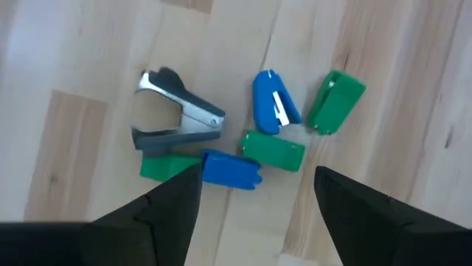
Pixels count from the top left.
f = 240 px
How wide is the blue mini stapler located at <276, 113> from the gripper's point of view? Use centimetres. 2.4 centimeters
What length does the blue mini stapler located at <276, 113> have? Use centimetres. 3.5 centimeters
